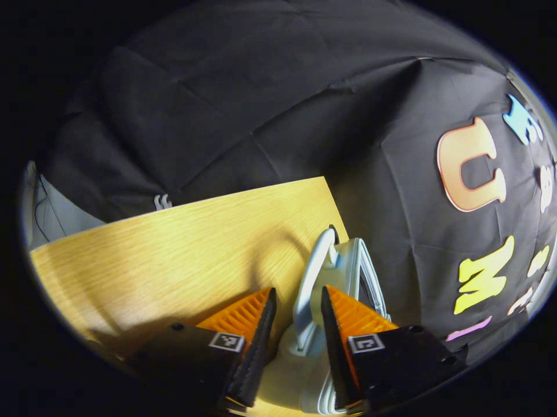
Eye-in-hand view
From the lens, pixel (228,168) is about 55.8cm away.
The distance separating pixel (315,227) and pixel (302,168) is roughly 27.2cm.
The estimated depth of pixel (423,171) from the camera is 37.3cm.
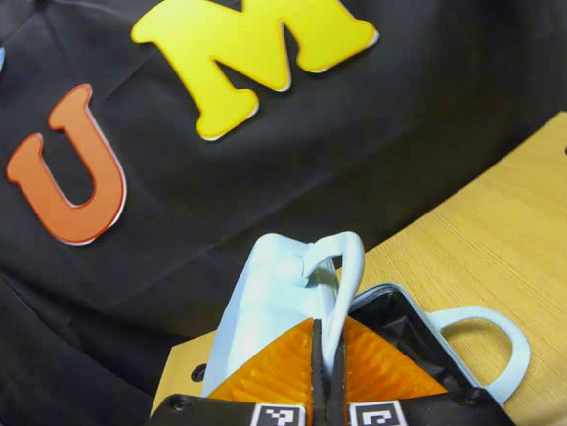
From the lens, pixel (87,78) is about 47.2cm away.
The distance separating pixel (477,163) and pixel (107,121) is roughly 71.8cm.
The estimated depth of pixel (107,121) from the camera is 49.9cm.
